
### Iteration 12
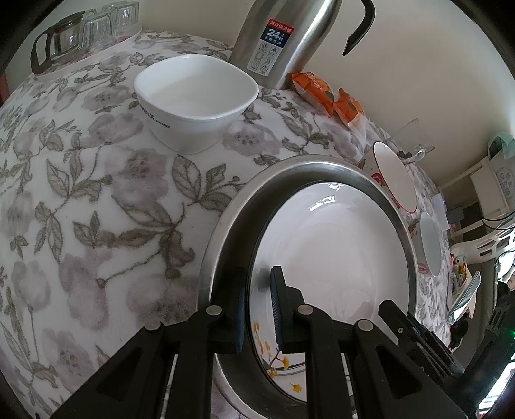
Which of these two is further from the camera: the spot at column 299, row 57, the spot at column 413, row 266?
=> The spot at column 299, row 57

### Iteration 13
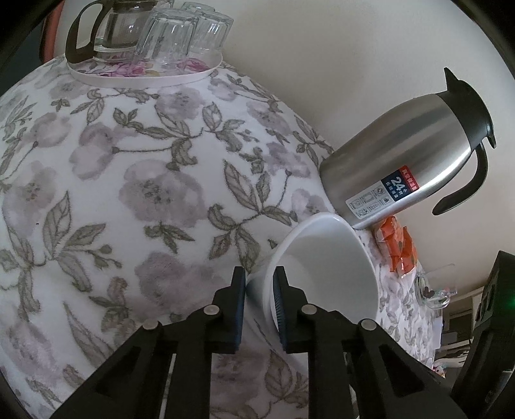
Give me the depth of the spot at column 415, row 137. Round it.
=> Roughly 15 centimeters
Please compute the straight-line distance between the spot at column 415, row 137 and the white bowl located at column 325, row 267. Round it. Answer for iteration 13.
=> Roughly 17 centimeters
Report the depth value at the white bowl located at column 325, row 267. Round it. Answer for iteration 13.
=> Roughly 17 centimeters
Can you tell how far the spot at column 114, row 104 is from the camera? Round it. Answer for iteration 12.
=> Roughly 16 centimeters
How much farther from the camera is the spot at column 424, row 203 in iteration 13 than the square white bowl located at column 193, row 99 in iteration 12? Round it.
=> 14 centimeters
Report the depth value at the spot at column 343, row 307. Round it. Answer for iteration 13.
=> Roughly 15 centimeters
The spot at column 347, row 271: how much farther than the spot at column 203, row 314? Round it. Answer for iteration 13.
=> Roughly 8 centimeters
